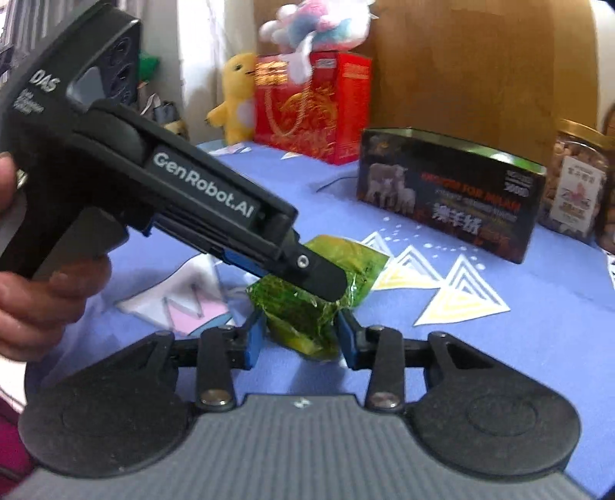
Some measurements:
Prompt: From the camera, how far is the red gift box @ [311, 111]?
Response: 45.1 centimeters.

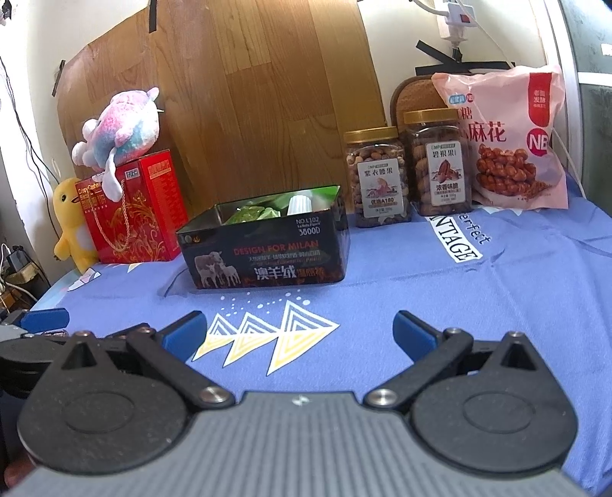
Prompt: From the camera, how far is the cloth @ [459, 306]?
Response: 22.4 centimeters.

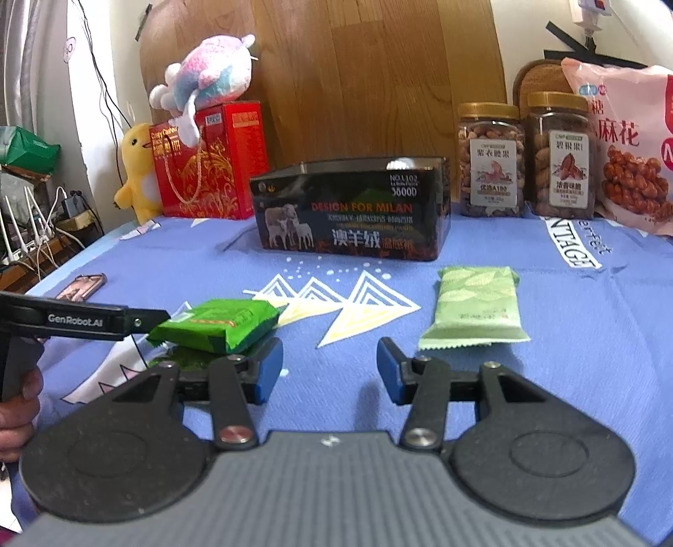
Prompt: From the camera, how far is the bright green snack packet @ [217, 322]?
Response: 16.8 centimeters.

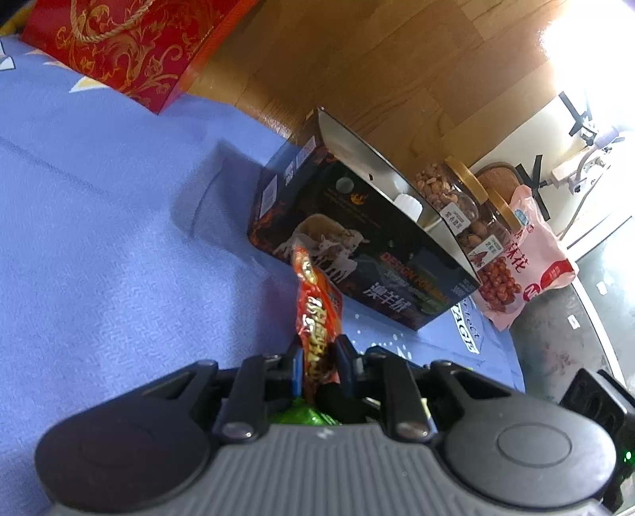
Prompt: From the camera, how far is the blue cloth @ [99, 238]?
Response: 11.3 centimeters.

